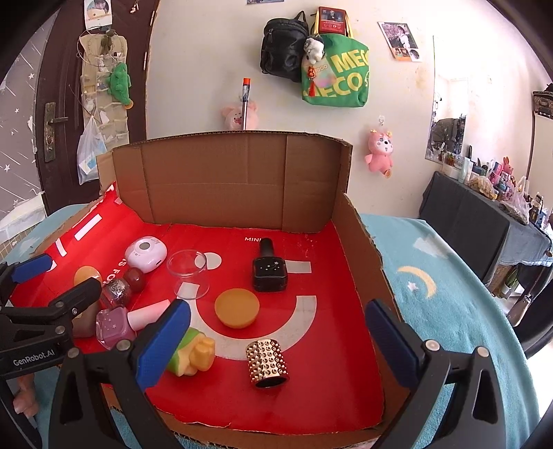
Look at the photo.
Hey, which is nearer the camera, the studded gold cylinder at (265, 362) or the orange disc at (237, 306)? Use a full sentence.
In this photo, of the studded gold cylinder at (265, 362) and the orange disc at (237, 306), the one closer to the camera is the studded gold cylinder.
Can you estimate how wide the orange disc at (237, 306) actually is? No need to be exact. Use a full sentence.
The real width of the orange disc at (237, 306) is roughly 4 cm.
